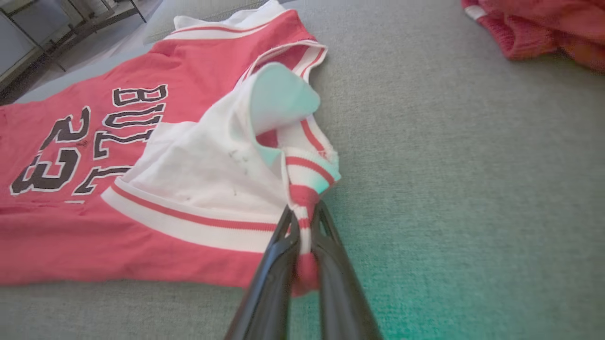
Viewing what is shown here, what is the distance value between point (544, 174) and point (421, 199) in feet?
0.202

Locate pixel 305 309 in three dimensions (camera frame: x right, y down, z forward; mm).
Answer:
(1, 58, 112)

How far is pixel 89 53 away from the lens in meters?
1.746

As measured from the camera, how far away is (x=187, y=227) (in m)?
0.122

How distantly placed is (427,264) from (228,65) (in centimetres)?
21.8

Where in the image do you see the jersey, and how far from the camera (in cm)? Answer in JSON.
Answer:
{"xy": [61, 236], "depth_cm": 14.9}

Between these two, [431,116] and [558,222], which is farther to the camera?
[431,116]

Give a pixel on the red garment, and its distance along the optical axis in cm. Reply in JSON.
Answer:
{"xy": [544, 28], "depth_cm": 12.7}

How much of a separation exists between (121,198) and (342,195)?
0.133 meters

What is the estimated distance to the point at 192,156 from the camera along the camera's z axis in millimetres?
125

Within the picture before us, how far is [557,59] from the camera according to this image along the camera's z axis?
5.66 inches

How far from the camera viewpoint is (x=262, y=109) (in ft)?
0.364

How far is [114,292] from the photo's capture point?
0.137m

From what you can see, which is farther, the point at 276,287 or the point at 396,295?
the point at 396,295

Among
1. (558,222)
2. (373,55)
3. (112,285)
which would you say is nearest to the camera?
(558,222)

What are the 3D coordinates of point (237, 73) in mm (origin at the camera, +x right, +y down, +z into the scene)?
(-56, -97, 196)

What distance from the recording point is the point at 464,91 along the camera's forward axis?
14.5 centimetres

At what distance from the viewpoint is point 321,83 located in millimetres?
176

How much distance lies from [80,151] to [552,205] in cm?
32.9
